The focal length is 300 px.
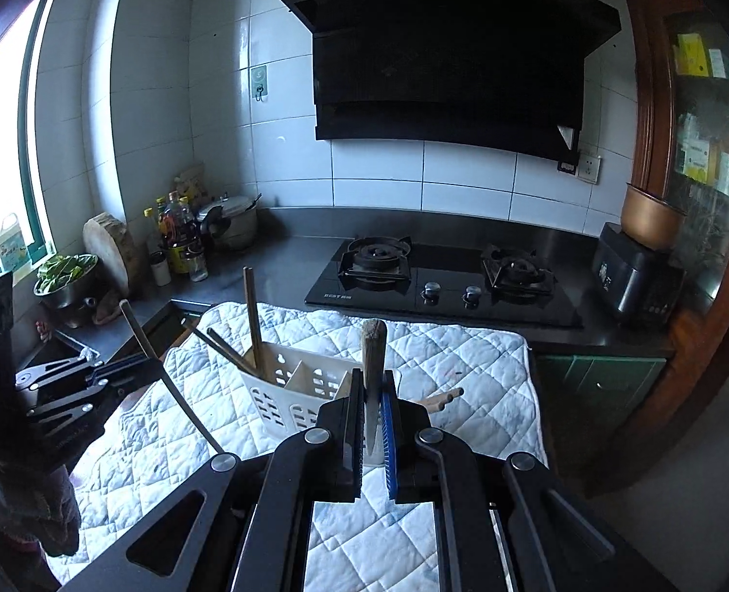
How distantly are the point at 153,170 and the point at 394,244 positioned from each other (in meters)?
0.963

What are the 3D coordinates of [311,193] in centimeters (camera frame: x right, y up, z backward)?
(-20.4, 39.5, -108.9)

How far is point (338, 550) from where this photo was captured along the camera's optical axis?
0.257m

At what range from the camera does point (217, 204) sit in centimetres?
96.7

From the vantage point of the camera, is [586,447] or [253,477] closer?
[253,477]

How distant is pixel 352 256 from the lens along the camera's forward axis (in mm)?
877

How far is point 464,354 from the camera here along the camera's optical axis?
54.4 centimetres

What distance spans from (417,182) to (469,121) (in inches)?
11.54

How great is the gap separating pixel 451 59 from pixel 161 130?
3.533 feet

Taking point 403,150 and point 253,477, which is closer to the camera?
point 253,477

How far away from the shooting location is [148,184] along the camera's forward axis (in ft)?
2.816

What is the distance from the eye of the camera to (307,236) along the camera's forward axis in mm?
1151

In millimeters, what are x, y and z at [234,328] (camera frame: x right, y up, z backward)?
(-294, -71, -627)

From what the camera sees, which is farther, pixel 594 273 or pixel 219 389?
pixel 594 273

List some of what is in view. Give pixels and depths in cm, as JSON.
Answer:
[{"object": "bottle labels", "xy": [174, 223], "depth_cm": 82.7}]

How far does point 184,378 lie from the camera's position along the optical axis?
49.5cm

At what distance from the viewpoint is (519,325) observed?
0.656 metres

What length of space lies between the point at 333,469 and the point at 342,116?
1014mm
